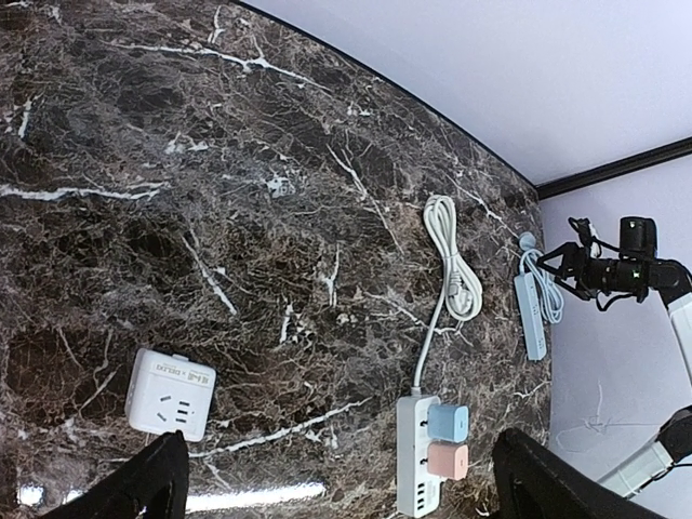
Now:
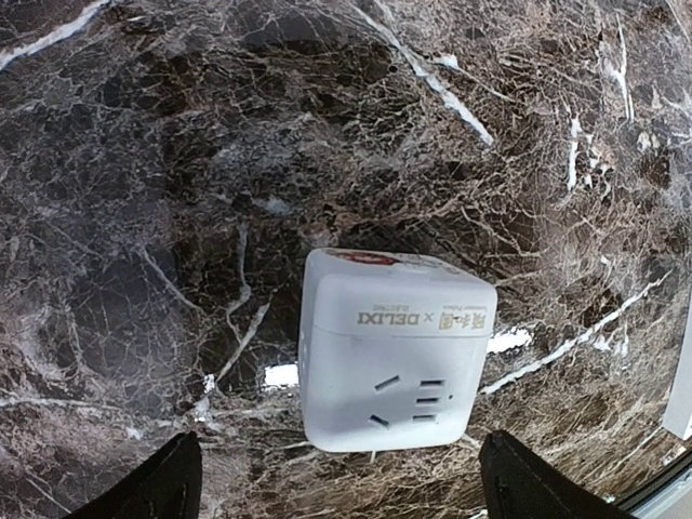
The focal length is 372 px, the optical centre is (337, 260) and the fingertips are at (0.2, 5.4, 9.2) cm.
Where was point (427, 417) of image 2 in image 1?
[182, 421]
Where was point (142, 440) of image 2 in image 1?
[25, 440]
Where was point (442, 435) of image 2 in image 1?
[189, 432]
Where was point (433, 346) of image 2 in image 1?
[185, 386]
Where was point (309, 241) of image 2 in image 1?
[139, 345]
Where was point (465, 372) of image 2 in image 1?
[200, 403]
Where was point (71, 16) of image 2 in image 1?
[51, 189]
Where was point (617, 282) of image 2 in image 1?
[320, 399]
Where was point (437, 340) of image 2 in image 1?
[187, 384]
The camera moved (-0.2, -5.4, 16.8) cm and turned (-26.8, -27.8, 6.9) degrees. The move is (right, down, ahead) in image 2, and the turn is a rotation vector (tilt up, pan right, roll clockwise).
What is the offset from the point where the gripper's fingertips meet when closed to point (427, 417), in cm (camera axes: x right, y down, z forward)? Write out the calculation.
Match in image 1: (182, 421)
Lens distortion: too large to triangulate
Estimated depth ≈ 10.8 cm
Right of the camera ≈ 2.9 cm
Down from the camera ≈ 5.0 cm
Offset = (right, down, depth) − fingertips = (2.9, 5.0, 10.8) − (0.2, 5.4, 9.2) = (2.7, -0.4, 1.6) cm
Between the fingers? no
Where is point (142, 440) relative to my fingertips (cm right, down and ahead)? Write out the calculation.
Match in image 1: (25, 440)
Lens distortion: too large to triangulate
Estimated depth ≈ 15.5 cm
Right of the camera ≈ -9.9 cm
Down from the camera ≈ 9.1 cm
Offset = (right, down, depth) − fingertips = (-9.9, 9.1, 15.5) − (0.2, 5.4, 9.2) = (-10.1, 3.7, 6.3) cm
Between the fingers? no
